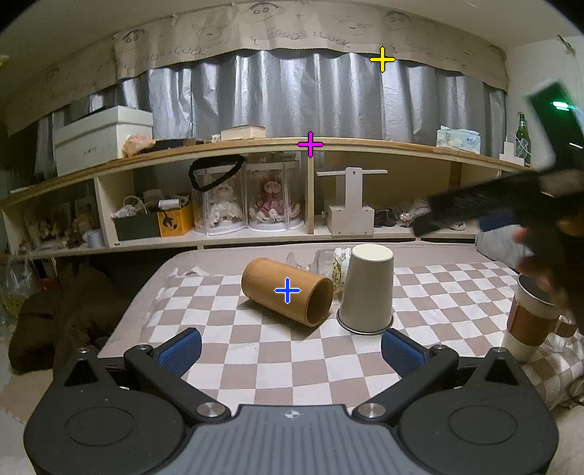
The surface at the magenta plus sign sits 69 cm from the camera.
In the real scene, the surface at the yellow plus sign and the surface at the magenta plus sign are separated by 61 cm, point to point.
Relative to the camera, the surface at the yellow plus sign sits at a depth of 82 cm.
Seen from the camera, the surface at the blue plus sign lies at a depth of 35 cm.
